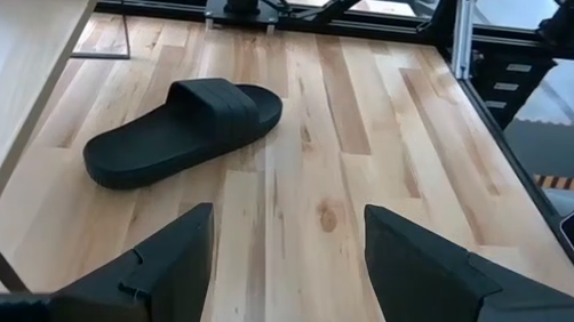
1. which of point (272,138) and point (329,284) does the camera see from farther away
Point (272,138).
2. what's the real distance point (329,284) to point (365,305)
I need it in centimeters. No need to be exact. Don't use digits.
Four centimetres.
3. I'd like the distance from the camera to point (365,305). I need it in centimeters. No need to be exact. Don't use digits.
Thirty-four centimetres.
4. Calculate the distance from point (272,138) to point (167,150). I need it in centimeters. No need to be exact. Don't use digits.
Fourteen centimetres.
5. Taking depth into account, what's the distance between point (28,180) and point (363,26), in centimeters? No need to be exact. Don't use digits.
Sixty centimetres.
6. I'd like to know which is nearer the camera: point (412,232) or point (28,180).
Point (412,232).
